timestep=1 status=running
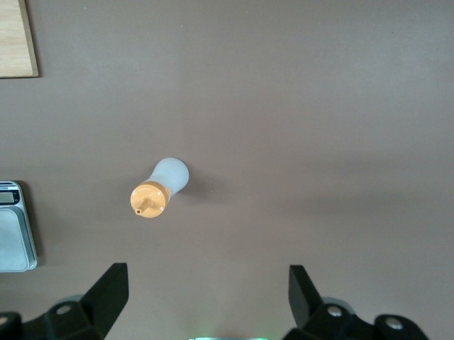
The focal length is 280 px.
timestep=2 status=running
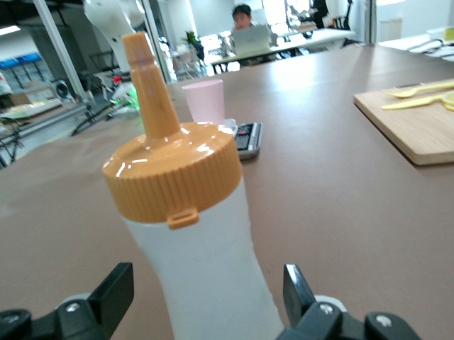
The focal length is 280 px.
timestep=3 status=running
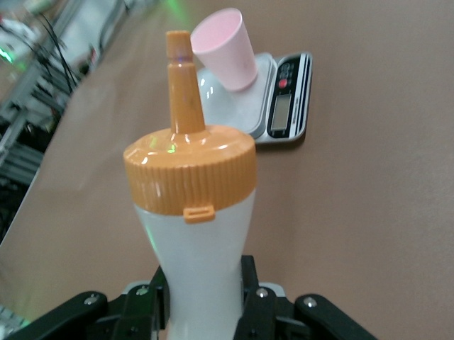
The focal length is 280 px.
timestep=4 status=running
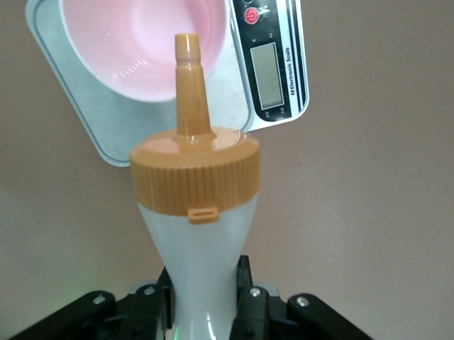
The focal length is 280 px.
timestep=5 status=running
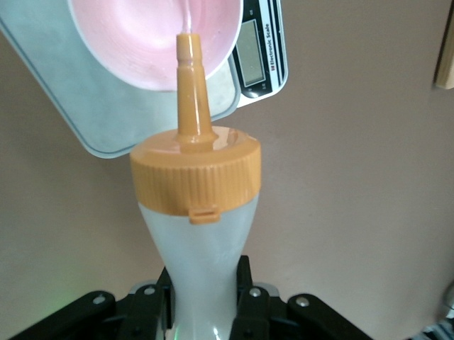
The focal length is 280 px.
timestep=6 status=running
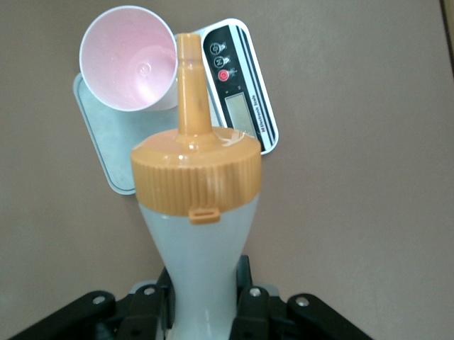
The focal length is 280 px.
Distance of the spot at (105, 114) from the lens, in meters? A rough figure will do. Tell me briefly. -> I'd say 0.30 metres.
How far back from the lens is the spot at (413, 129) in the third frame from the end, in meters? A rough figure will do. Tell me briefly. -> The depth is 0.30 metres.
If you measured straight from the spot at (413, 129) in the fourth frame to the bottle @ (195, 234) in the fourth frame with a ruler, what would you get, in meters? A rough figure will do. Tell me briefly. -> Just about 0.30 metres.
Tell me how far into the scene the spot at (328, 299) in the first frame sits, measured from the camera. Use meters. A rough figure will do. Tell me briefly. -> Looks like 0.62 metres.
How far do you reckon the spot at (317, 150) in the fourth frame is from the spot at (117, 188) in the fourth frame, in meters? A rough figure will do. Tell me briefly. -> Estimated: 0.23 metres.
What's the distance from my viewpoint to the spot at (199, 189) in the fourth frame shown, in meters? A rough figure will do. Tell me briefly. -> 0.09 metres from the camera.
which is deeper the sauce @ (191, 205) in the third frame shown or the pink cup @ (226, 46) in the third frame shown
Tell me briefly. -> The pink cup, by depth.
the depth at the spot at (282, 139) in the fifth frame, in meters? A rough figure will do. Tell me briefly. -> It's roughly 0.33 metres from the lens.
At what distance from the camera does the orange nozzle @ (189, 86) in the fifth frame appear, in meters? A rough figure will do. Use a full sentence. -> The camera is 0.10 metres from the orange nozzle @ (189, 86) in the fifth frame.
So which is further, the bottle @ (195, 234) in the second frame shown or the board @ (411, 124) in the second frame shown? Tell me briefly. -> The more distant is the board.
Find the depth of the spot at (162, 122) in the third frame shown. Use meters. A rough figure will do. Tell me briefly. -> About 0.52 metres.
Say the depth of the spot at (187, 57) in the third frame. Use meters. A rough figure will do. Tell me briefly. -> It's about 0.10 metres away.
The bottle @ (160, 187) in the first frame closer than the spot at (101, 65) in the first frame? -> yes
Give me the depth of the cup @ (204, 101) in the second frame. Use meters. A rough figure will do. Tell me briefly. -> It's roughly 0.49 metres from the lens.
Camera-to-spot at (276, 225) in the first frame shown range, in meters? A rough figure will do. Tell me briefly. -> Its depth is about 0.58 metres.
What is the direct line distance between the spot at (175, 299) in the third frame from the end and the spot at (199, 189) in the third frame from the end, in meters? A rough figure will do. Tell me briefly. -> I'd say 0.07 metres.
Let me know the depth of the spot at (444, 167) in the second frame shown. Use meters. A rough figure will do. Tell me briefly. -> It's 0.33 metres away.
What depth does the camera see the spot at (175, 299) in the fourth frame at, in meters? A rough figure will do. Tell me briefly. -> Somewhere near 0.13 metres.
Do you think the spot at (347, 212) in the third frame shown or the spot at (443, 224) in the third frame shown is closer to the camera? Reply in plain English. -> The spot at (443, 224) in the third frame shown, I think.
